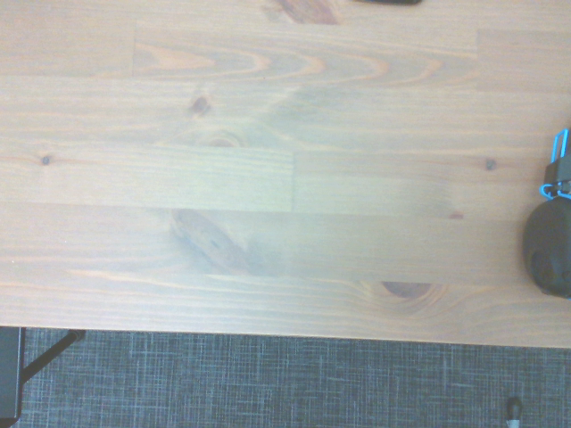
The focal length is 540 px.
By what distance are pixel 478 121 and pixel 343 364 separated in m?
0.84

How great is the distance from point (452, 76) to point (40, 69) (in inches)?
11.56

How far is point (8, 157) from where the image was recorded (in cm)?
38.7

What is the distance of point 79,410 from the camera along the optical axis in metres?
1.13

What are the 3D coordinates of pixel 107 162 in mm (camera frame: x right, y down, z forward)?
(-126, -37, 385)

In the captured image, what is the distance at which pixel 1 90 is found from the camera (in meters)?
0.39

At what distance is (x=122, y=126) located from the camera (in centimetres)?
38.6

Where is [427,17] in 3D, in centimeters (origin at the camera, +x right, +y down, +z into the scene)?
(10.1, -14.2, 39.0)

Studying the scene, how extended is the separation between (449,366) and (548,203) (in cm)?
87.2

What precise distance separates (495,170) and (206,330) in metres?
0.23

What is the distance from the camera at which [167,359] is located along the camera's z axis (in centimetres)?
113.5

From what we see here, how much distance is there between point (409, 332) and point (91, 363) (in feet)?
3.08

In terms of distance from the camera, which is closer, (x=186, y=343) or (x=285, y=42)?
(x=285, y=42)

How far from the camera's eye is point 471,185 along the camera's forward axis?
37.8 cm

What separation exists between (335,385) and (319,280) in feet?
2.68

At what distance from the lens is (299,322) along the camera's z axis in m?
0.38

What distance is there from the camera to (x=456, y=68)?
0.39 metres

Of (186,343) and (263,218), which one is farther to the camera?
(186,343)

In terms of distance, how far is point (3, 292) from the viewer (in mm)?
381

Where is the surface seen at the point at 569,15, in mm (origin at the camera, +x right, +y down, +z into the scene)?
(202, -143, 388)

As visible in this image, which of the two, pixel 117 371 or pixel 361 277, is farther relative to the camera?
pixel 117 371
